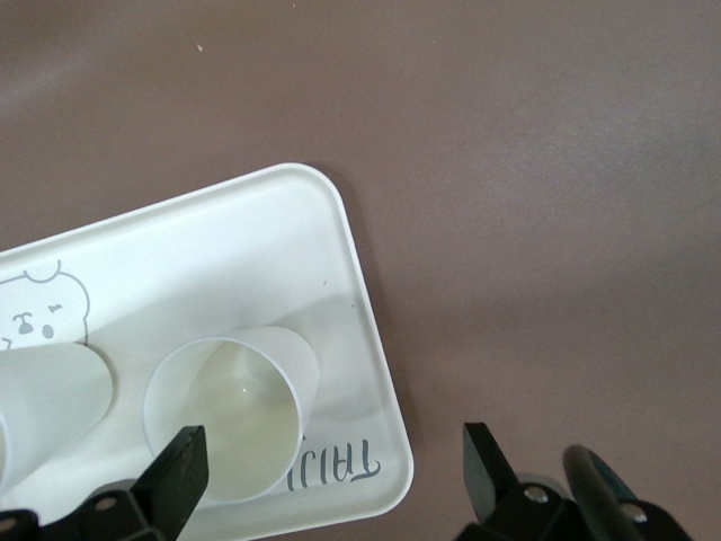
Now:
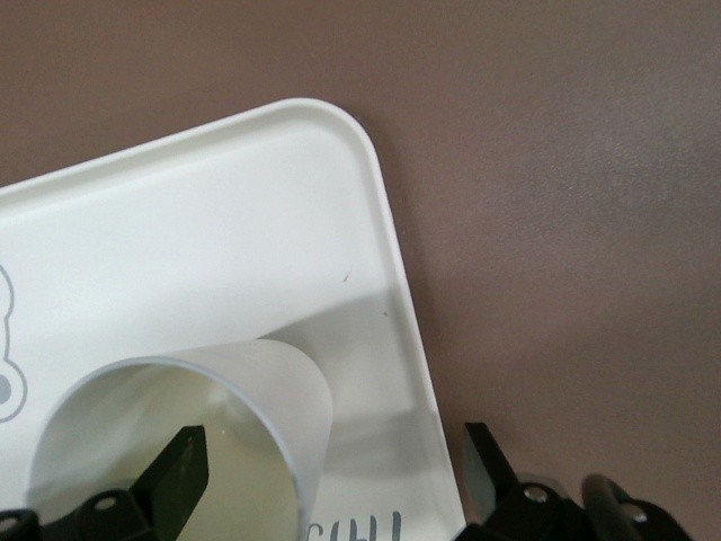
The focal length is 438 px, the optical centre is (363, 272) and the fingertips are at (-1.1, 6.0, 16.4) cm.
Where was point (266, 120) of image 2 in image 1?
[263, 178]
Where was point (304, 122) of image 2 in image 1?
[291, 177]
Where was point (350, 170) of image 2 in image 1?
[325, 210]
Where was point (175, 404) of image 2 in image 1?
[207, 369]
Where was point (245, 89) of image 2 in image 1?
[247, 155]
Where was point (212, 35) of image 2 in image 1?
[221, 116]
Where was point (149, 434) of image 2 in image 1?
[190, 389]
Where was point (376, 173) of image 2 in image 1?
[343, 212]
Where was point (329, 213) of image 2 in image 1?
[311, 239]
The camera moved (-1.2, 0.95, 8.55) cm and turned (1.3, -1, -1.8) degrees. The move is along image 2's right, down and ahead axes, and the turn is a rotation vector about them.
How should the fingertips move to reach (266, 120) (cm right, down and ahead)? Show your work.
Match in image 1: (263, 178)
Lens distortion: small
Without the rotation = (263, 178) rotated by (-1.3, 1, 1.8) degrees = (274, 186)
Parallax in y = 186 - 120 = 66 px
Pixels from centre = 186 - 272 = -86 px
Depth = (focal length * move down - pixels from centre * move ahead) / parallax = (438 * 0.95 - (-86) * 8.55) / 66 = (416.1 - (-735.3)) / 66 = 1151.4 / 66 = 17.4 cm
Right of the camera = (x - centre x) * depth / focal length = (266 - 363) * 17.4 / 438 = -3.9 cm
Down from the camera = (y - centre y) * depth / focal length = (120 - 272) * 17.4 / 438 = -6.0 cm
From the fingertips = (right, down, depth) - fingertips = (-3.9, -6.0, 17.4) - (-1.1, 6.0, 16.4) = (-2.8, -12.0, 1.0) cm
Between the fingers? no
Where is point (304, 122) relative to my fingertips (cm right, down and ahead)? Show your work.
Match in image 1: (291, 177)
Lens distortion: small
Without the rotation = (291, 177) rotated by (-1.3, 1, 1.8) degrees = (302, 186)
Parallax in y = 186 - 122 = 64 px
Pixels from centre = 186 - 272 = -86 px
Depth = (focal length * move down - pixels from centre * move ahead) / parallax = (438 * 0.95 - (-86) * 8.55) / 64 = (416.1 - (-735.3)) / 64 = 1151.4 / 64 = 18.0 cm
Right of the camera = (x - centre x) * depth / focal length = (304 - 363) * 18.0 / 438 = -2.4 cm
Down from the camera = (y - centre y) * depth / focal length = (122 - 272) * 18.0 / 438 = -6.2 cm
From the fingertips = (right, down, depth) - fingertips = (-2.4, -6.2, 18.0) - (-1.1, 6.0, 16.4) = (-1.3, -12.2, 1.6) cm
Between the fingers? no
